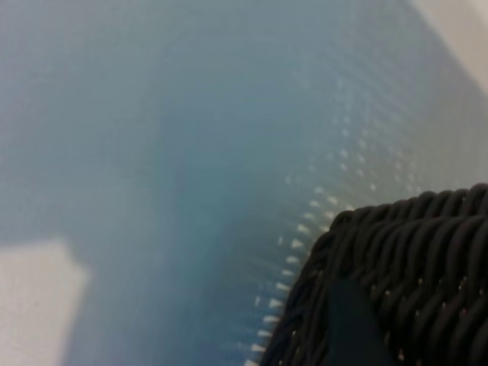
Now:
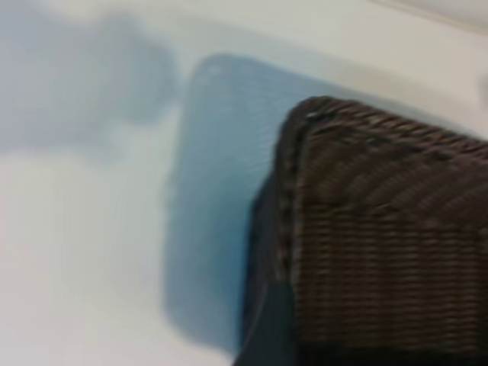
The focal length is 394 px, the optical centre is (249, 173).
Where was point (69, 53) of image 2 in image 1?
out of view
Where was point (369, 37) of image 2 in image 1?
out of view
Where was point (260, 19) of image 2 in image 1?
out of view
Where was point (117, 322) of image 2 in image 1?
out of view
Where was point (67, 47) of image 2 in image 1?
out of view
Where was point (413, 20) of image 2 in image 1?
out of view
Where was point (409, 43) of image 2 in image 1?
out of view
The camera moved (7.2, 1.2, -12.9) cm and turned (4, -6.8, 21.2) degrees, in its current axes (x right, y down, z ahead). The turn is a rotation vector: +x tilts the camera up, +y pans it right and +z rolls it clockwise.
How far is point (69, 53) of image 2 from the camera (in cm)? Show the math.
In image 1: out of view, so can't triangulate
Depth by eye ~ 27.1 cm
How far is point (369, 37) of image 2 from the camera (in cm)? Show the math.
In image 1: out of view, so can't triangulate
Depth by eye ~ 41.8 cm
